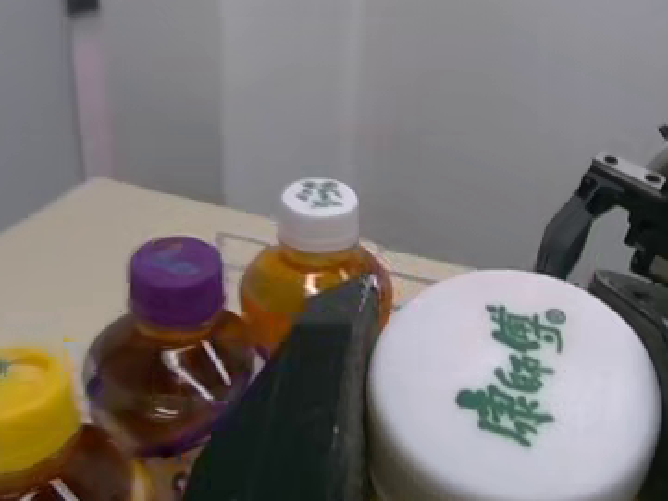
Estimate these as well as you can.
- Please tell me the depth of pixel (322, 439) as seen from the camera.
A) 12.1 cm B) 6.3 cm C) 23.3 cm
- B
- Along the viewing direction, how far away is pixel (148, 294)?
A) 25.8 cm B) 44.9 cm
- A
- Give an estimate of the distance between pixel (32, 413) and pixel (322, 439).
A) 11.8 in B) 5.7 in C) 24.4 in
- B
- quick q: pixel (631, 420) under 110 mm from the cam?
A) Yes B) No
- A
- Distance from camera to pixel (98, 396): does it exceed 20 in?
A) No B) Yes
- A
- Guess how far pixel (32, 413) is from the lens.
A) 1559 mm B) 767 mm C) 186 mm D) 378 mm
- C
